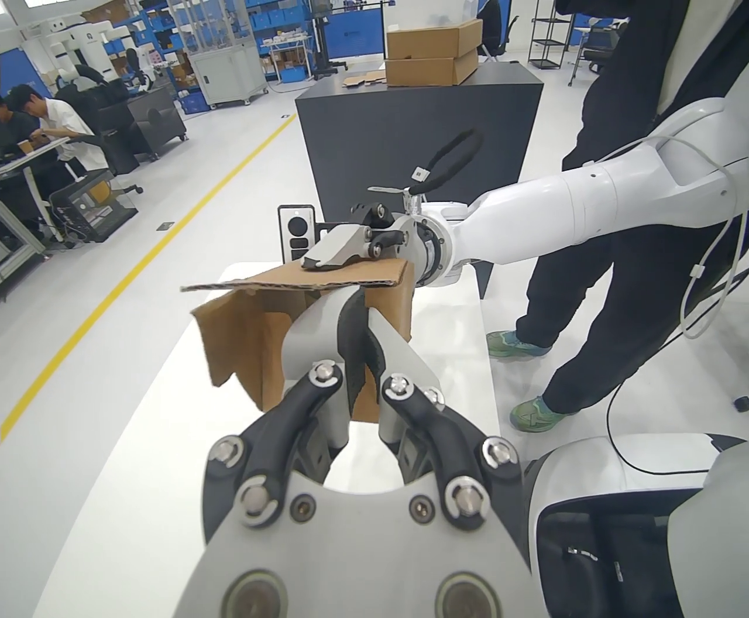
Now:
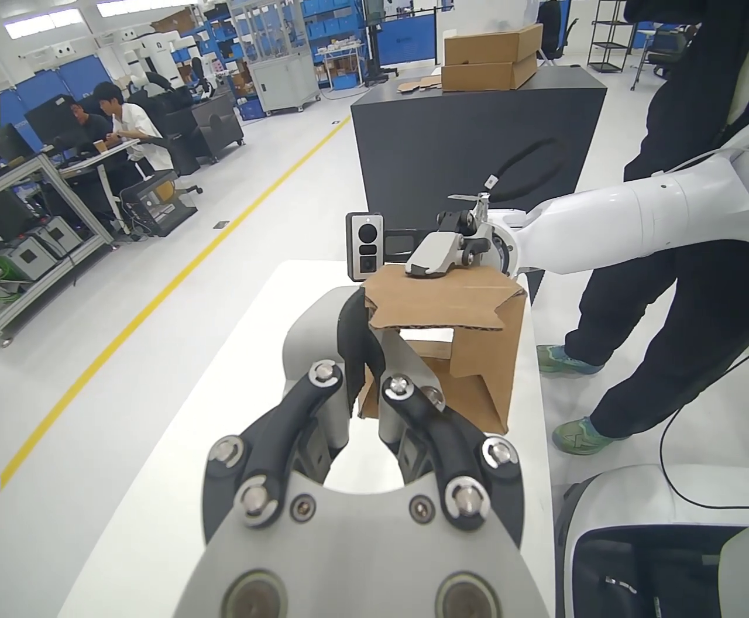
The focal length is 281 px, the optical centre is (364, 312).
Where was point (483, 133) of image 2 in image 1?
[429, 128]
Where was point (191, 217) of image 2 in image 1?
[131, 220]
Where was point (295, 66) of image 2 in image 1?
[240, 58]
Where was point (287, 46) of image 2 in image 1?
[230, 37]
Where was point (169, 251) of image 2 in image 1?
[108, 257]
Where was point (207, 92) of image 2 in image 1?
[144, 85]
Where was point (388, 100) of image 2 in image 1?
[333, 95]
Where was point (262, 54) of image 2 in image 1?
[203, 44]
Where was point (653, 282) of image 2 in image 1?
[592, 268]
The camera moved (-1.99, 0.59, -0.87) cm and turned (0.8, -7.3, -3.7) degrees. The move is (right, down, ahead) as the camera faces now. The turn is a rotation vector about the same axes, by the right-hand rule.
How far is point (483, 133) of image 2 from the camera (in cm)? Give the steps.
Same point in image 1: (429, 128)
Lens distortion: small
With the camera's turn undone = (429, 128) rotated by (-0.8, 7.3, 3.7) degrees = (480, 132)
Disparity in x = 480 - 483 = -3 px, too small to triangulate
Estimated depth ~ 83.1 cm
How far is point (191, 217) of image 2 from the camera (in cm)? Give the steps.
Same point in image 1: (131, 220)
Lens distortion: too large to triangulate
Estimated depth ~ 265.0 cm
